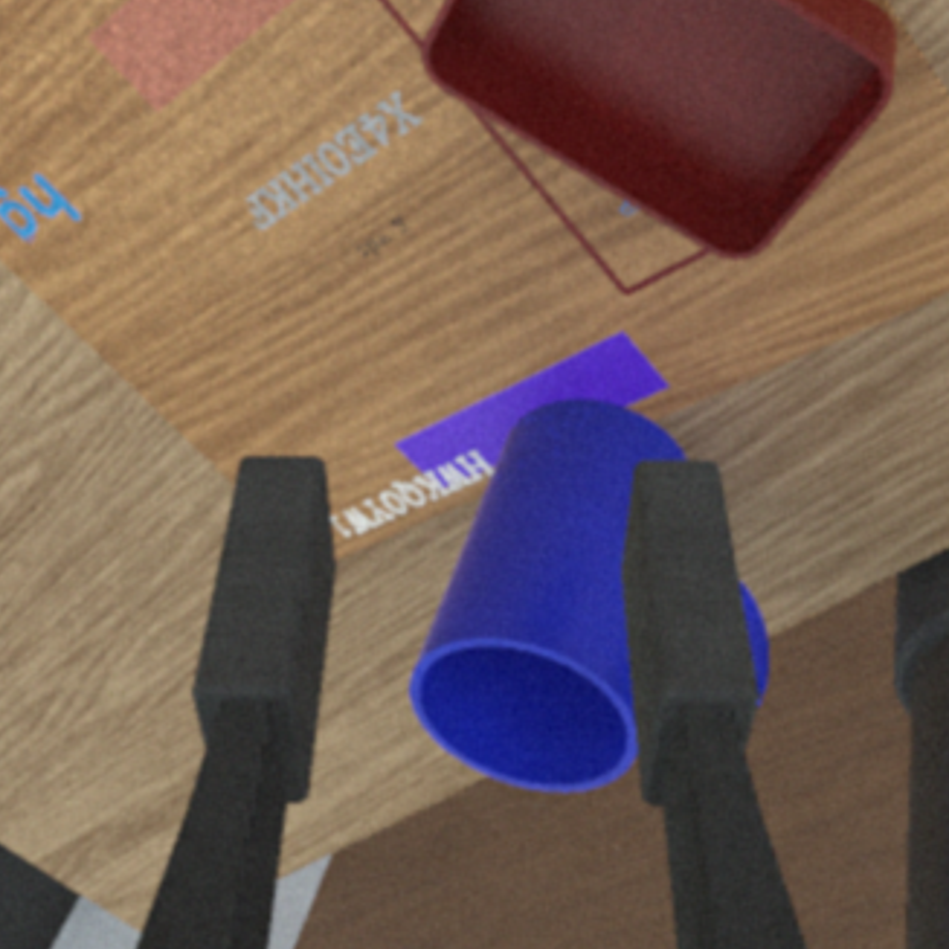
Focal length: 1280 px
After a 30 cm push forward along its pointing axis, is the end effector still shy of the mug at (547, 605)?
no
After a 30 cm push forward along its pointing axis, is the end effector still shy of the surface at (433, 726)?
no
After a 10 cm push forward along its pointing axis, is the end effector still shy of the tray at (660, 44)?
yes
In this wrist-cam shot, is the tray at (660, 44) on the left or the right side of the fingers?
right
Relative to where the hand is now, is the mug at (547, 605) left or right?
right
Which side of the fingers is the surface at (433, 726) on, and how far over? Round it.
left by 2 cm
